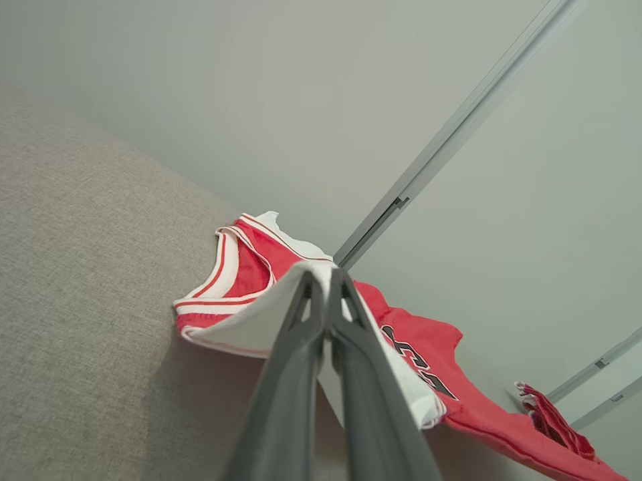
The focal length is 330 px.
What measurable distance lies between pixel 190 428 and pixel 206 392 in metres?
0.026

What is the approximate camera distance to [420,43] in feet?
2.093

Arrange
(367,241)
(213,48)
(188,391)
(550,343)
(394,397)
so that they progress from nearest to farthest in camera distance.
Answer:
(394,397), (188,391), (213,48), (367,241), (550,343)

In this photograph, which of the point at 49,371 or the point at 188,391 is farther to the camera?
the point at 188,391

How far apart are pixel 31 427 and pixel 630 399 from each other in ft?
4.682

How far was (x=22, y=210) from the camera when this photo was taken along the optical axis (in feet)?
0.776

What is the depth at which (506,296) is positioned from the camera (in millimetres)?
943

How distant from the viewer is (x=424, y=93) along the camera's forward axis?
0.683 meters

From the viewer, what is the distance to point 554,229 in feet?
2.809

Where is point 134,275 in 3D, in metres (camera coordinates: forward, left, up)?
(0.252, 0.140, -0.026)

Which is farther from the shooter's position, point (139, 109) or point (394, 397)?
point (139, 109)

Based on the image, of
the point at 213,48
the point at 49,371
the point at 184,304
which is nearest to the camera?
the point at 49,371

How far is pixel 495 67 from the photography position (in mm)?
676

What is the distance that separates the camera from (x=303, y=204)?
77.8 centimetres

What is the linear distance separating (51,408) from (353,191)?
0.677 metres

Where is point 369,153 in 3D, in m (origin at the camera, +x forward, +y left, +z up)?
(0.735, -0.108, 0.194)

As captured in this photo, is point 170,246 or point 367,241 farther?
point 367,241

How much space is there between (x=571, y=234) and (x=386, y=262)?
0.508 meters

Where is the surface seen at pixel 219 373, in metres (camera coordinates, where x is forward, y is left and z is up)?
(0.231, 0.069, -0.092)

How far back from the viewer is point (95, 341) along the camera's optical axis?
0.198 m

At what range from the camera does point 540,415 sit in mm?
517

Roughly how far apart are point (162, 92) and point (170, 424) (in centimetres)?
64.0

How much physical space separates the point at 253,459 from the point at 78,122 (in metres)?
0.489
